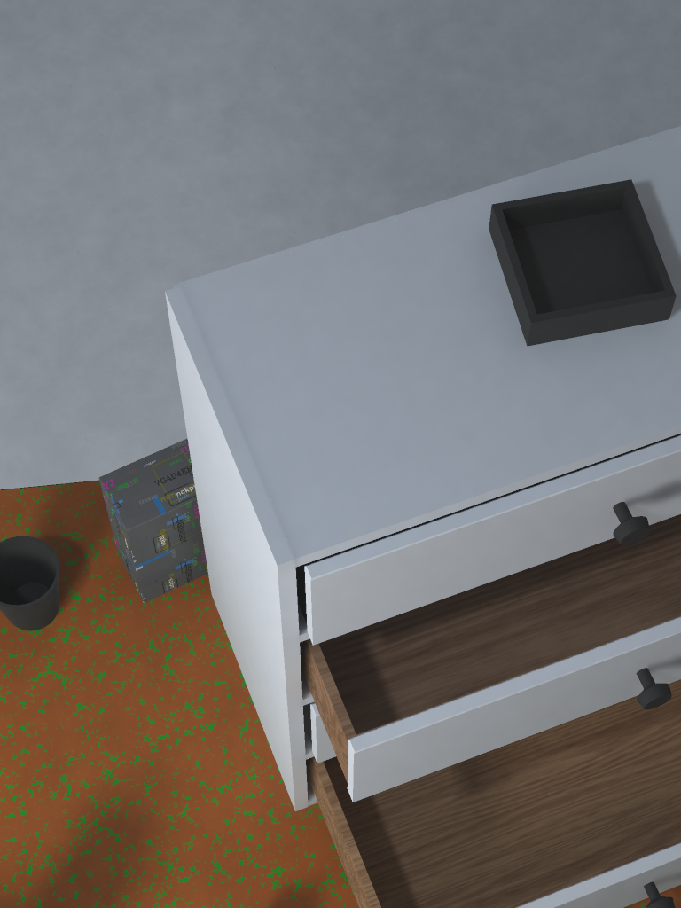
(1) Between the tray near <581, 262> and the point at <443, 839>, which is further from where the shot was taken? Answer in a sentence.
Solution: From the camera's viewpoint, the farther of the point at <443, 839> and the tray near <581, 262> is the point at <443, 839>.
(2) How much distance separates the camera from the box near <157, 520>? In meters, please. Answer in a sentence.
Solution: From where the picture was taken, the box near <157, 520> is about 1.63 meters away.
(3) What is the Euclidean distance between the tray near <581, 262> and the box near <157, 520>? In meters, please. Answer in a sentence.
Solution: The real-world distance between the tray near <581, 262> and the box near <157, 520> is approximately 0.52 meters.
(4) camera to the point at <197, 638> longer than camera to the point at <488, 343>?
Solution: Yes.
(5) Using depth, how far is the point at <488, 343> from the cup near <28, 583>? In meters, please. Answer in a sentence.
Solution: The 3D distance between the point at <488, 343> and the cup near <28, 583> comes to 0.68 meters.
